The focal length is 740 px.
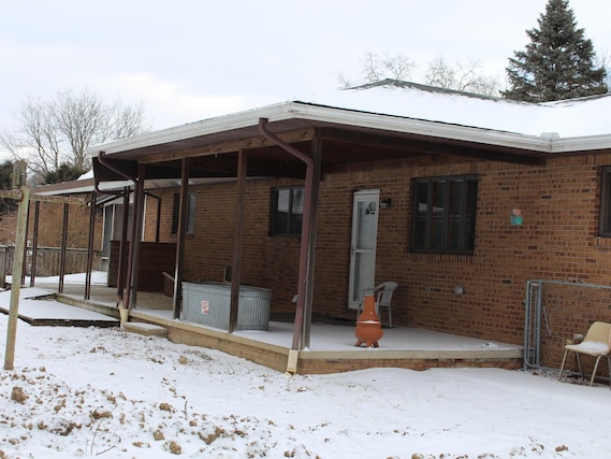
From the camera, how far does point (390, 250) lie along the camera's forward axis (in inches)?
440

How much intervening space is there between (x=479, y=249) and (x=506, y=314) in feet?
3.11

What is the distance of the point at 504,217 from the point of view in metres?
9.73

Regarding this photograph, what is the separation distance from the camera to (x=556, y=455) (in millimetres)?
5570

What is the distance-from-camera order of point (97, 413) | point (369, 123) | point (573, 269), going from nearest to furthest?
1. point (97, 413)
2. point (369, 123)
3. point (573, 269)

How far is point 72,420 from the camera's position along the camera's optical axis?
17.8 feet

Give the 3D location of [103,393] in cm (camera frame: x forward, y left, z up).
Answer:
(630, 173, -141)

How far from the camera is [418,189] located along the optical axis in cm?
1094

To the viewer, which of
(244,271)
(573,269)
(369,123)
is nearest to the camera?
(369,123)

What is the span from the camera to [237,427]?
5786 millimetres

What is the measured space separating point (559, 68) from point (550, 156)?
74.5 feet

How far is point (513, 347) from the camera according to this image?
362 inches

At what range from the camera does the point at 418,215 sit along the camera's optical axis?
10.9 metres

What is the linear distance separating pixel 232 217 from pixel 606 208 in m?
8.17

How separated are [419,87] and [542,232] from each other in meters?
3.10

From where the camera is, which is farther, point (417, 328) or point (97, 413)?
point (417, 328)

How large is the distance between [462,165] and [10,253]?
1144 cm

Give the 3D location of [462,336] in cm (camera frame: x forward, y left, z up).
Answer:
(1002, -212, -146)

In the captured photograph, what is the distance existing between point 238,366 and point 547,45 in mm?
25865

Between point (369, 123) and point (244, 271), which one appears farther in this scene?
point (244, 271)

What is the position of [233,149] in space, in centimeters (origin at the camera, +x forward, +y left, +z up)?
(945, 92, 102)

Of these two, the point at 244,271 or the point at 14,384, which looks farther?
the point at 244,271

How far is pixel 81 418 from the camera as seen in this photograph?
18.0 feet
